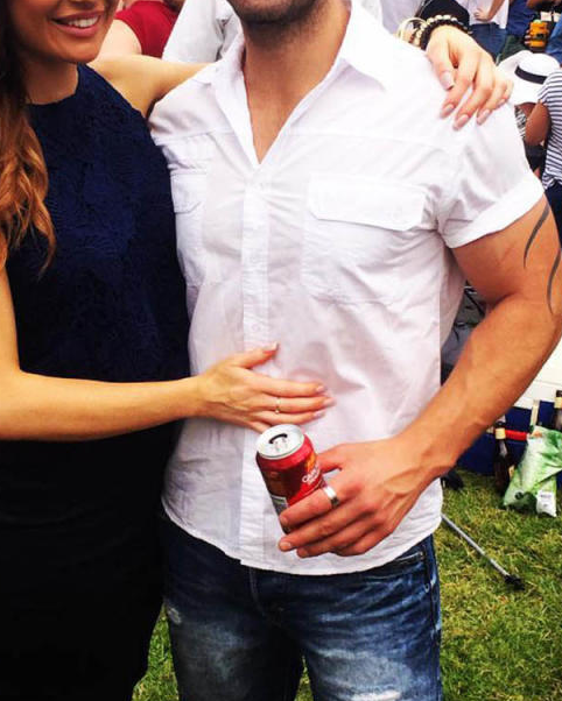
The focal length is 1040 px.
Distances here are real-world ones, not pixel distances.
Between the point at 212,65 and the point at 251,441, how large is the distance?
2.24 feet

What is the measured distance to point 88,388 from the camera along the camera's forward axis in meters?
1.59

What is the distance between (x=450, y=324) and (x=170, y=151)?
58cm

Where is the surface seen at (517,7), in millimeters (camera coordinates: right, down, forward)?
(2823, -4128, 12691)

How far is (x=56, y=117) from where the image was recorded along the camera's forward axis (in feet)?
5.55

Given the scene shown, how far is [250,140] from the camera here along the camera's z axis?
1.72 m

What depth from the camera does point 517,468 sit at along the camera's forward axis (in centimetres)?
456

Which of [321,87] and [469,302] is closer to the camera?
[321,87]

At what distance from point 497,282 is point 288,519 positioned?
53 cm

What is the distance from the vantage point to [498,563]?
401 cm

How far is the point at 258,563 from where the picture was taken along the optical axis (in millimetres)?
1755

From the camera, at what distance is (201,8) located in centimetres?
316

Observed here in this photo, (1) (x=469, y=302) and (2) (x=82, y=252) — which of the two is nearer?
(2) (x=82, y=252)

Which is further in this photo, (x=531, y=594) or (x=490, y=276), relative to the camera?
(x=531, y=594)

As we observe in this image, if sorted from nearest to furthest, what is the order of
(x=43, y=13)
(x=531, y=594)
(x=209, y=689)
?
(x=43, y=13) → (x=209, y=689) → (x=531, y=594)

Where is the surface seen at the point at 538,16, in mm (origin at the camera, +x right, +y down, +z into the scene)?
(2980, -3892, 12318)

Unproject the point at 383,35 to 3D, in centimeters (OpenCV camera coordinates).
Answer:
(17, -53, 174)

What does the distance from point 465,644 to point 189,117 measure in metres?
2.35

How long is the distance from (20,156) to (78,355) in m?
0.33

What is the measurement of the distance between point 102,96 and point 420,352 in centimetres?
70

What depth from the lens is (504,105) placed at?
1695mm

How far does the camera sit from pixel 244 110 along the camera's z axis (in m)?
1.74

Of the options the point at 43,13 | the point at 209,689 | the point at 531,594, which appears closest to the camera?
the point at 43,13
